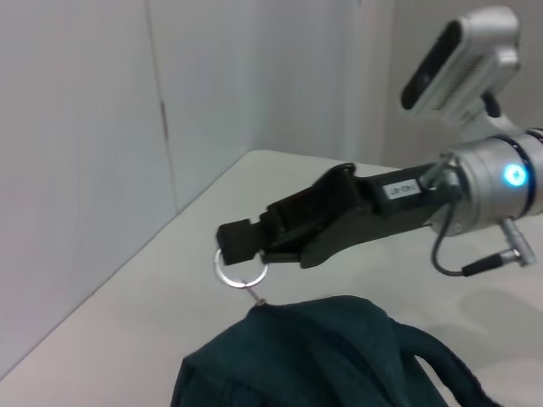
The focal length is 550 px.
Q1. I want to know how far the spot at pixel (131, 59) is from the camera.
A1. 527 millimetres

Q2. The spot at pixel (532, 382) or the spot at pixel (404, 311): which one is farther away from the camera?
A2. the spot at pixel (404, 311)

Q3. Give me the range from the camera to the spot at pixel (2, 342).
A3. 460 millimetres

Q4. Which has the larger distance to the camera, the spot at pixel (14, 30) or the spot at pixel (455, 290)?
A4. the spot at pixel (455, 290)

Q5. dist the spot at pixel (119, 313) to the spot at pixel (532, 382)?
A5. 375 millimetres

